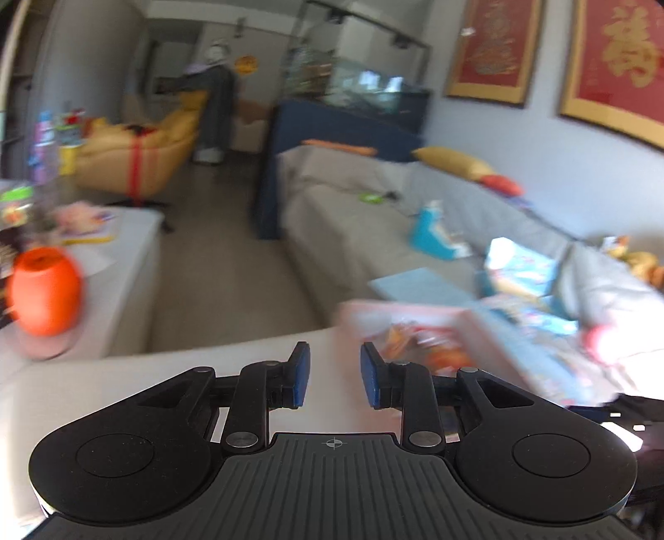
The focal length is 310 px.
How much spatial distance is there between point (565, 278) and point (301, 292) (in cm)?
114.5

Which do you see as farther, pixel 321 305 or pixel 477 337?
pixel 321 305

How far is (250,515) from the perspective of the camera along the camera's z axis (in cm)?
3.9

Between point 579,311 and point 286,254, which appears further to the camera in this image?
point 286,254

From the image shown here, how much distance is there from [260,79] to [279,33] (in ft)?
2.88

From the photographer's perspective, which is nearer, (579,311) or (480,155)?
(579,311)

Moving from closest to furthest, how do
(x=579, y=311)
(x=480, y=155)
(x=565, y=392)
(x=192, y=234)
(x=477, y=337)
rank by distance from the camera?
(x=477, y=337) → (x=565, y=392) → (x=579, y=311) → (x=480, y=155) → (x=192, y=234)

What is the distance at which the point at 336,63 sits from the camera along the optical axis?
1598mm

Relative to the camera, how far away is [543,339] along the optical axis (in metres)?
0.67

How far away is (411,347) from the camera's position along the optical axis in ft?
1.16

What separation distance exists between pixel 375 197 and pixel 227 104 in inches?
38.18

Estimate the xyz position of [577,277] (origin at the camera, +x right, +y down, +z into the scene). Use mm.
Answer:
(818, 11, 803)

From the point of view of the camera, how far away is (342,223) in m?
1.16

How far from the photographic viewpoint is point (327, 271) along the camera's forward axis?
1202 millimetres

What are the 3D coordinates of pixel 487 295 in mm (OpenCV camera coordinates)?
(445, 60, 818)

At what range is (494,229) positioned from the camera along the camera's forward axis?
1.17 m

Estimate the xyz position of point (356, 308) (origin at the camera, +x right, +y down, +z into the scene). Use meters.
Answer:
(0.027, 0.040, 0.360)

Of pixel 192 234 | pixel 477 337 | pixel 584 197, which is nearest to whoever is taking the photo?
pixel 477 337

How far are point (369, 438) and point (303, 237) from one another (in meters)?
1.42

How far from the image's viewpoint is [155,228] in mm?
822

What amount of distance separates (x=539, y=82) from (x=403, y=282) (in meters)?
1.33

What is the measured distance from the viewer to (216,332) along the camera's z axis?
3.558 ft

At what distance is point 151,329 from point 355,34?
326.6 cm
